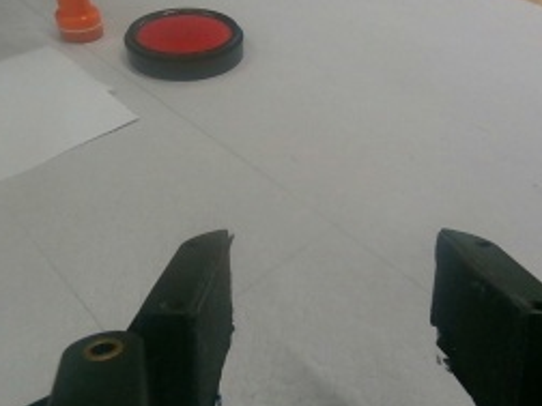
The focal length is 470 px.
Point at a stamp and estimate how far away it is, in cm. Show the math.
Position in the image: (74, 9)
Edge pixels: (58, 14), (98, 9)
Apparent size = √((98 − 58)² + (14 − 9)²) = 40 px
Actual size ≈ 2.3 cm
Distance from the camera = focal length × actual size ÷ apparent size = 470 × 2.3 ÷ 40 = 27.0 cm
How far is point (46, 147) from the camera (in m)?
0.215
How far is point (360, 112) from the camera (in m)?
0.244
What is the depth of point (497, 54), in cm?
29.6
